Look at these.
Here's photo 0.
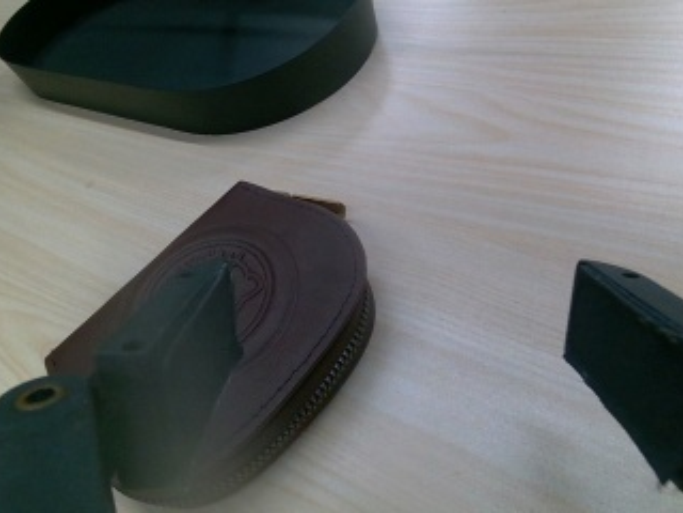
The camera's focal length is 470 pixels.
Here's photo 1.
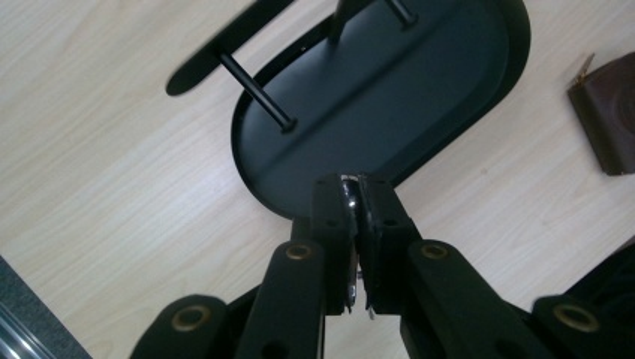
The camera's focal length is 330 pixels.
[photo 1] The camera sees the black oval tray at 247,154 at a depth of 30.4 cm.
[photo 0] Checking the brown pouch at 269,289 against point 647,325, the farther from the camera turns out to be the brown pouch at 269,289.
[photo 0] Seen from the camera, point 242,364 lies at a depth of 14.2 cm.
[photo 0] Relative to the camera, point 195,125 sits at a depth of 25.7 cm.
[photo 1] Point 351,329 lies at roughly 31.8 cm from the camera.
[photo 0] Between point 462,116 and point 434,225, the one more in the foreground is point 434,225.
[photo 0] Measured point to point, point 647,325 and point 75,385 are 8.7 cm apart.
